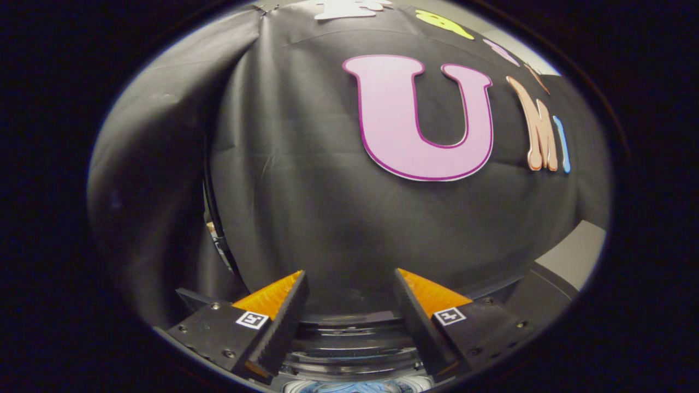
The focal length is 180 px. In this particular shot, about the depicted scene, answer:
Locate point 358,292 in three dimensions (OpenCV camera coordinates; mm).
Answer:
(9, 222, 344)

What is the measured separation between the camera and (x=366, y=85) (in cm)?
25.6

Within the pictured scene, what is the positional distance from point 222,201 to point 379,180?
292 mm

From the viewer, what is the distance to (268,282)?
0.306 meters

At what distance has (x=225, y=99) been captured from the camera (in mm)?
211

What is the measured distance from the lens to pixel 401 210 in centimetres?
31.2

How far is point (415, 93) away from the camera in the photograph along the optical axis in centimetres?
25.4

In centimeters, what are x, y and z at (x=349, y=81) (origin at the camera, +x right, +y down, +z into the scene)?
(-0.9, -25.9, 25.7)

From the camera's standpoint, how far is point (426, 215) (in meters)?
0.314

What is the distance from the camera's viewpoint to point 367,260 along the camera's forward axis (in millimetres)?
331

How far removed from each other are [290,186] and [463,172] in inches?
12.54

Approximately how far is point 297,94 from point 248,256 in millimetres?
371

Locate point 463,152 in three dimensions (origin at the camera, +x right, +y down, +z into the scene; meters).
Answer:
(0.205, -0.110, 0.279)

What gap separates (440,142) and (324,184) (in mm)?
228

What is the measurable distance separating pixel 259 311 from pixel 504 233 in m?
0.487

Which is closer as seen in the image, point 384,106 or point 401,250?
point 384,106

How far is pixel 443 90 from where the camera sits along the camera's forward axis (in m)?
0.247

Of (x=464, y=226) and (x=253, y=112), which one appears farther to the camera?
(x=464, y=226)

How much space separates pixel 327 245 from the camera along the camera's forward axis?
1.056ft

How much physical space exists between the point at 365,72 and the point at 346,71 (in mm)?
37
